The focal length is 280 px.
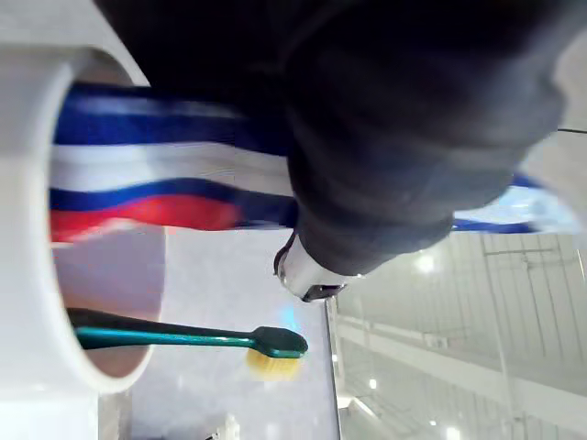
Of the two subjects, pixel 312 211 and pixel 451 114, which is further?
pixel 312 211

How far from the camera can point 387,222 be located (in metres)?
0.07

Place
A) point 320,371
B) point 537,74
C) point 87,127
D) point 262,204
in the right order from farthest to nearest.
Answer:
point 320,371, point 262,204, point 87,127, point 537,74

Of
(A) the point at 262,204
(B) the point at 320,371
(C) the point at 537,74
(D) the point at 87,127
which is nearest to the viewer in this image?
(C) the point at 537,74

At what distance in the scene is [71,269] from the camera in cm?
10.3

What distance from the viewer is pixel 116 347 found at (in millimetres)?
83

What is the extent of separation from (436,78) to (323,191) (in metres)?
0.03

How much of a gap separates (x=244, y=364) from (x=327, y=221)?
392 millimetres

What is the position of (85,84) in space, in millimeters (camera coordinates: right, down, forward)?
(-52, -35, 67)

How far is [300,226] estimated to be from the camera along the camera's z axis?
0.09m

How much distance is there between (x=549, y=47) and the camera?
40mm

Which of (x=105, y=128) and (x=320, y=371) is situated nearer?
(x=105, y=128)

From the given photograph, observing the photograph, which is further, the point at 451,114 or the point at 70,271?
the point at 70,271

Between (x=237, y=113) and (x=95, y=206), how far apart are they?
0.159 ft

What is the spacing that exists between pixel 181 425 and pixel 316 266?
0.40 metres

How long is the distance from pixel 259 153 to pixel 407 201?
0.05m

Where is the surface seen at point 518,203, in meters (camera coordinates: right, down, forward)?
(0.096, -0.012, 0.122)

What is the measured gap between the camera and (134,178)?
0.08m

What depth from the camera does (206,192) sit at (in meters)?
0.09

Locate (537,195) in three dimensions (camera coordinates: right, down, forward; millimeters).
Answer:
(105, -16, 122)

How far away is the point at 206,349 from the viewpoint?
392 mm

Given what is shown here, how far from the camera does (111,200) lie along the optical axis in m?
0.08

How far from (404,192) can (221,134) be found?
0.170 feet
